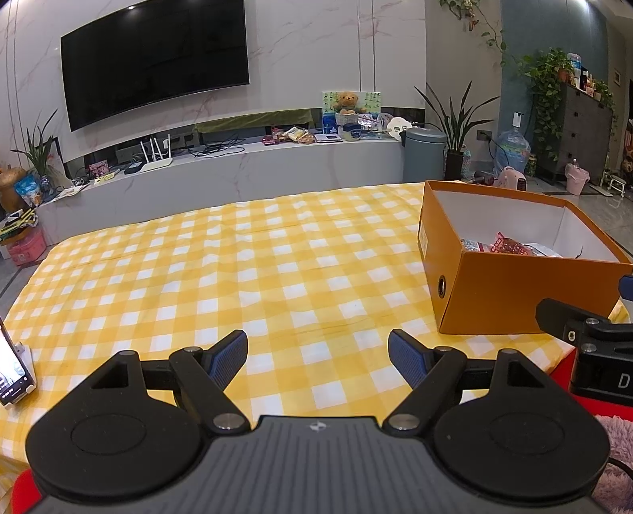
1. Can you tell me whether the point at (551, 176) or the point at (159, 44) is closer to the camera?
A) the point at (551, 176)
B) the point at (159, 44)
B
2. Find the distance between the point at (211, 203) and the camera.
A) 323.0cm
B) 164.1cm
B
3. How far away from the viewer does the point at (351, 68) sit?
A) 109.8cm
B) 75.5cm
C) 232.2cm
D) 159.7cm
D
4. Depth of the point at (533, 260) from the viewer?
A) 158.5cm
B) 85.9cm
C) 46.5cm
D) 25.2cm
D
5. Tell me the distance between the camera and the point at (207, 271).
A) 30.0cm
B) 19.8cm
C) 68.9cm
D) 45.5cm
D
6. The point at (226, 427) — depth?
A) 14.5cm
B) 9.0cm
C) 5.6cm
D) 3.5cm
C
7. Roughly how far is the point at (351, 68) from the point at (551, 176) in the actual scene?
A) 428.1cm
B) 197.2cm
C) 290.6cm
D) 133.9cm
B
